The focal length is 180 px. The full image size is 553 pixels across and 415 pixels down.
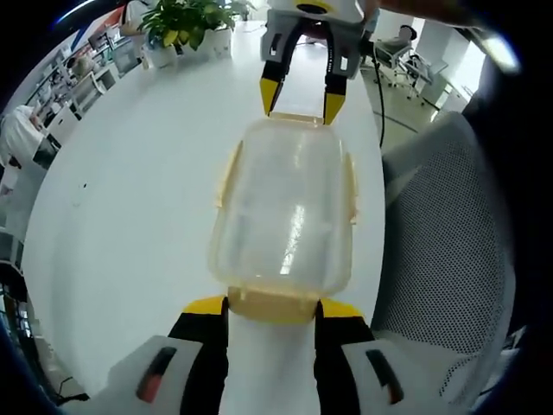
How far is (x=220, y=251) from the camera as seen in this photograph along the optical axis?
0.195m

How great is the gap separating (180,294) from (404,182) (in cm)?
36.3

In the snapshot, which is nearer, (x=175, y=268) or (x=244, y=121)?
(x=175, y=268)

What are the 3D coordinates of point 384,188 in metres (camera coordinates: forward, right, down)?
(0.276, 0.194, -0.044)

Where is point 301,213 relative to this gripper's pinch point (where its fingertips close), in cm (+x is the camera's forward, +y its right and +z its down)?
(6.9, 3.1, -5.2)

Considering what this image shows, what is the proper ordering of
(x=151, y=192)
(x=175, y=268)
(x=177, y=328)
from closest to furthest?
1. (x=177, y=328)
2. (x=175, y=268)
3. (x=151, y=192)

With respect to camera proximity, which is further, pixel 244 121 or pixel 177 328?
pixel 244 121

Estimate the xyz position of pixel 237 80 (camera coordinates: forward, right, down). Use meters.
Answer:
(0.360, -0.091, -0.330)

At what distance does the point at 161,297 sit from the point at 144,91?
622mm

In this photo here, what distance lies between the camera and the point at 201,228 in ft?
0.716

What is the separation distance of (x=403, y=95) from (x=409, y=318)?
345.4 cm

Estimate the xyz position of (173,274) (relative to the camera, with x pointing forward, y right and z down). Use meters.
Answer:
(0.195, -0.126, 0.075)

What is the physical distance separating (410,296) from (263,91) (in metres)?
0.310

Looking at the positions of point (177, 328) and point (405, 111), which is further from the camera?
point (405, 111)

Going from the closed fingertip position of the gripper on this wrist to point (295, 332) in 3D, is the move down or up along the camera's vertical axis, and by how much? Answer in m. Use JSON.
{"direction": "down", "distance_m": 0.082}

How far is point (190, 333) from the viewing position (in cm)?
6.7

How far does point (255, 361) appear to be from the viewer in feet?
0.518

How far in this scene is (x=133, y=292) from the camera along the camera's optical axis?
0.181 m

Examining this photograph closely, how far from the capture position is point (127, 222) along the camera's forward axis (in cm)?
21.9

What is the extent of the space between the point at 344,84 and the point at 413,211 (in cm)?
20.3

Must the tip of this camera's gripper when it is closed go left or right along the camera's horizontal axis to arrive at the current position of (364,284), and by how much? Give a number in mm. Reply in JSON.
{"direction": "right", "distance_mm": 113}

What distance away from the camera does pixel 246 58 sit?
0.432m

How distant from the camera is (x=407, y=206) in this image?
230 millimetres

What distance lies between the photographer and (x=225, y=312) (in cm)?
9.8

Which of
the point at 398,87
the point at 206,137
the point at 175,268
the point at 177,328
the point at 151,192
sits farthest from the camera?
the point at 398,87

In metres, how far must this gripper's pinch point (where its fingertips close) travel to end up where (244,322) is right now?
0.093

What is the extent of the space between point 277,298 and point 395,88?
3590 millimetres
